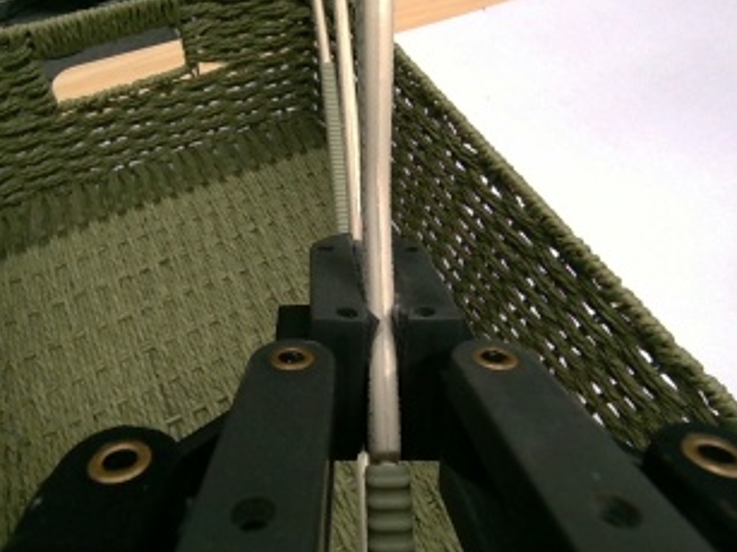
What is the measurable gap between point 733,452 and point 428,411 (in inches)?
1.60

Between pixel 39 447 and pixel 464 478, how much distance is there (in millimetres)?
260

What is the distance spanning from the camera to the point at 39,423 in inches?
10.24

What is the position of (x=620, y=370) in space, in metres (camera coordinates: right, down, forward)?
(0.101, 0.038, 0.217)

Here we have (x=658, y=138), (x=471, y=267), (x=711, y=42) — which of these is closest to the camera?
(x=471, y=267)

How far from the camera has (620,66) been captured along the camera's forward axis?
1.608 feet

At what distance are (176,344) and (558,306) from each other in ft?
0.668

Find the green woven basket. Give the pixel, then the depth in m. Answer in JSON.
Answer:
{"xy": [123, 306], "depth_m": 0.301}

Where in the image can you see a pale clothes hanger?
[378, 138]

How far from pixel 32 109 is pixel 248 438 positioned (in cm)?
31.1

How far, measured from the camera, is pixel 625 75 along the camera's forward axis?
48.3 cm

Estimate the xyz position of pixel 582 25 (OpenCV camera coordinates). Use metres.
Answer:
(0.206, -0.243, 0.521)

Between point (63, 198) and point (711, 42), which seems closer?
point (63, 198)

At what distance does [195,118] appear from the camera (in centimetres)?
35.2

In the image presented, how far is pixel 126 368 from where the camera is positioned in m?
0.281

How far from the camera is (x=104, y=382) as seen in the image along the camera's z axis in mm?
276

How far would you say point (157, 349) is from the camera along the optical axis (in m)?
0.289

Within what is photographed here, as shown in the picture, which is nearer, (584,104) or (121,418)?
(121,418)

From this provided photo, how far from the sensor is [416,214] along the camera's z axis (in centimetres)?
31.4
